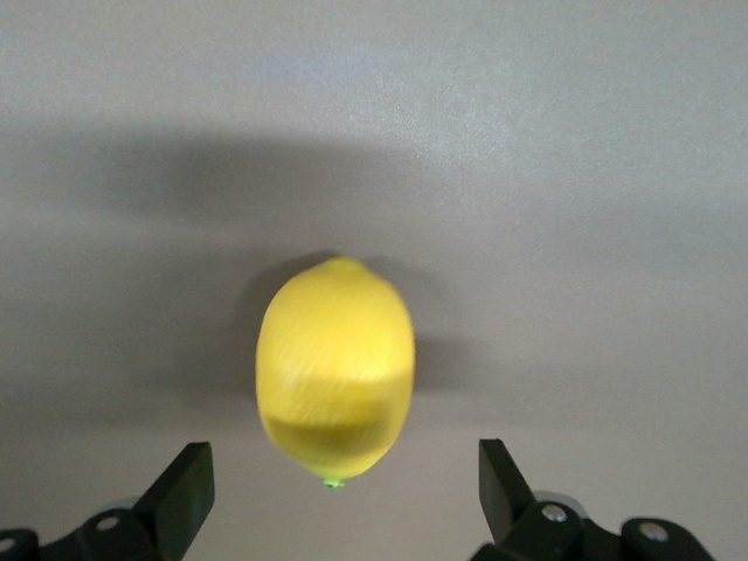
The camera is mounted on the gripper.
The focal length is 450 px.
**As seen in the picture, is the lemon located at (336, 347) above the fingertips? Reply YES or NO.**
YES

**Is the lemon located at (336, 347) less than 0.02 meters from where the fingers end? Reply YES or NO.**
NO

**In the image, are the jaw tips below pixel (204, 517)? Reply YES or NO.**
NO

